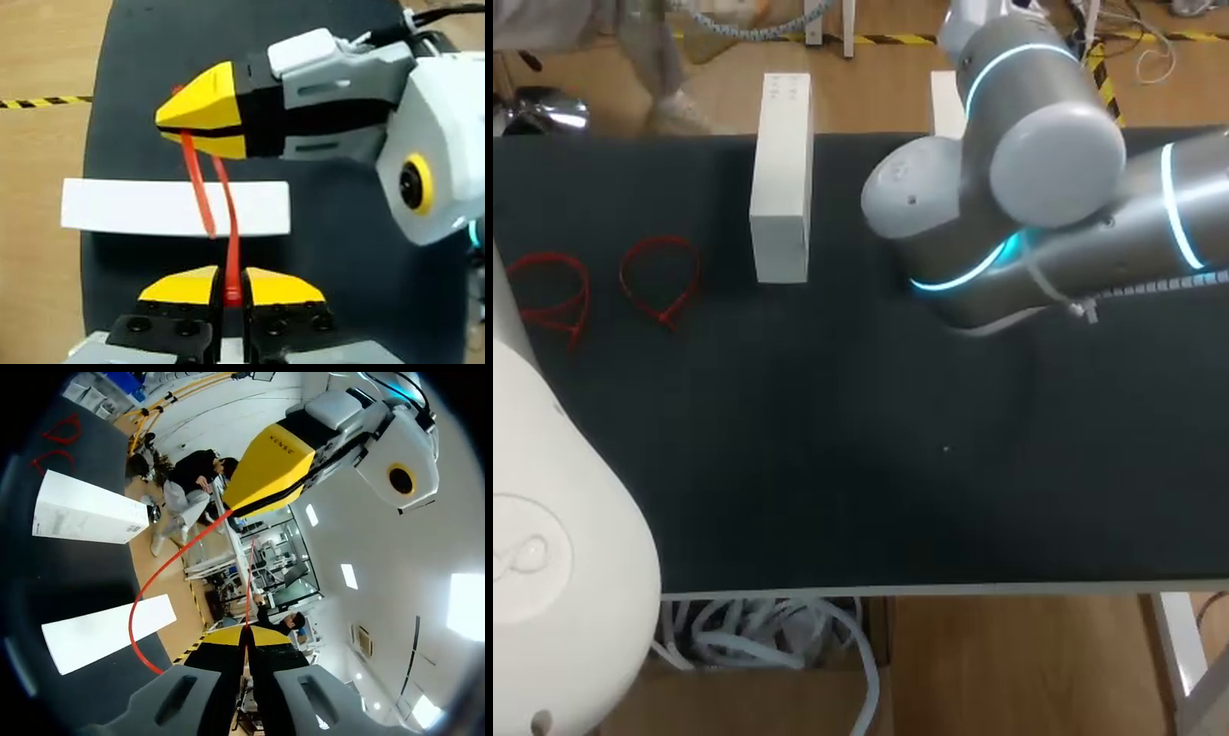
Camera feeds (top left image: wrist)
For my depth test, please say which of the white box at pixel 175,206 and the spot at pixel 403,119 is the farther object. the white box at pixel 175,206
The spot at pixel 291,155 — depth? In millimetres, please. around 174 millimetres
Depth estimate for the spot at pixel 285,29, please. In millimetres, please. around 549 millimetres
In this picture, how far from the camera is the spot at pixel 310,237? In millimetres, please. around 469 millimetres
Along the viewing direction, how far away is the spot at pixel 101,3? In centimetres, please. around 139.5 centimetres
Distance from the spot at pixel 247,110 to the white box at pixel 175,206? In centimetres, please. around 23.1 centimetres
